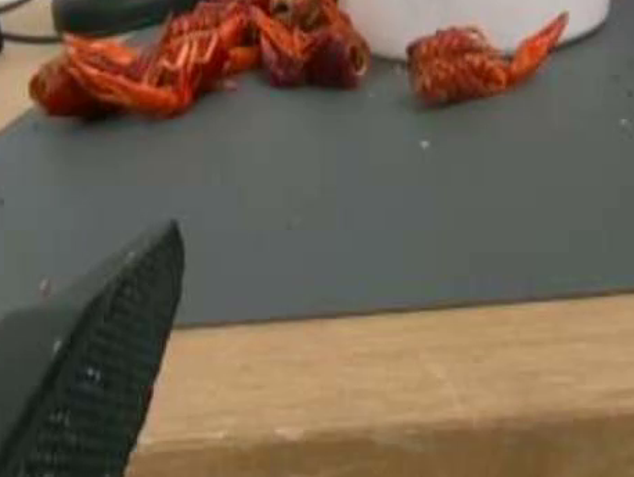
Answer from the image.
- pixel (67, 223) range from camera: 11.4 inches
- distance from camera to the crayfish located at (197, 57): 15.5 inches
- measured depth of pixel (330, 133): 13.0 inches
